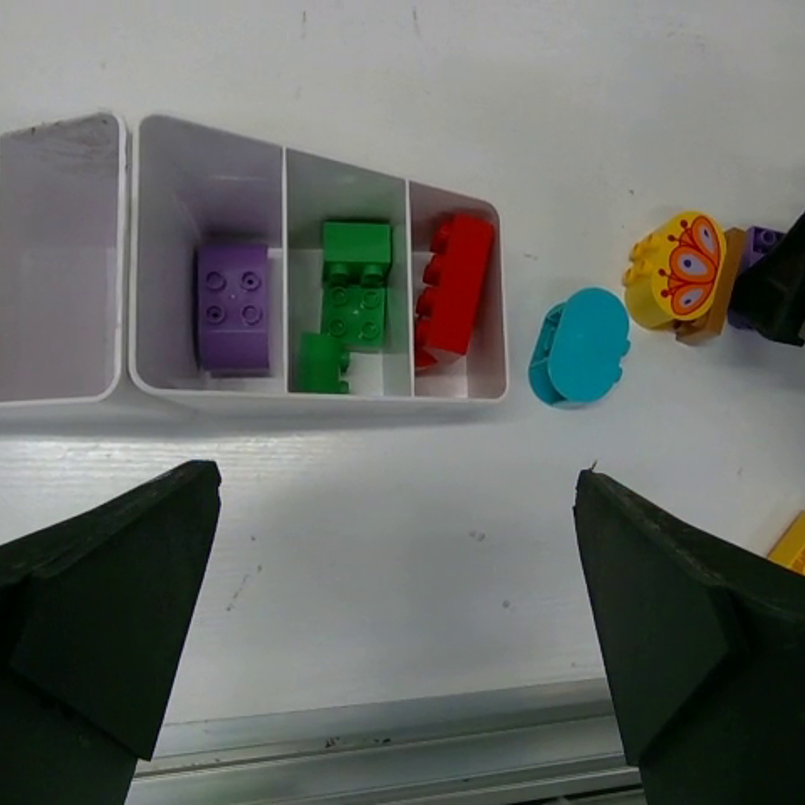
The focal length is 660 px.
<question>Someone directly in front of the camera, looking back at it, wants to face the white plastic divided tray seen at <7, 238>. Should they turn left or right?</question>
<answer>right</answer>
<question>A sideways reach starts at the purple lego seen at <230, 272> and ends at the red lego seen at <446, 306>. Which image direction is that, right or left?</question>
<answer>right</answer>
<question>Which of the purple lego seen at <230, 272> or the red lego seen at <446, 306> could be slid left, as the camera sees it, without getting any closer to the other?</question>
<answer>the purple lego</answer>
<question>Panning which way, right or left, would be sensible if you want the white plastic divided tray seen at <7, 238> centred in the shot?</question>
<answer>left</answer>
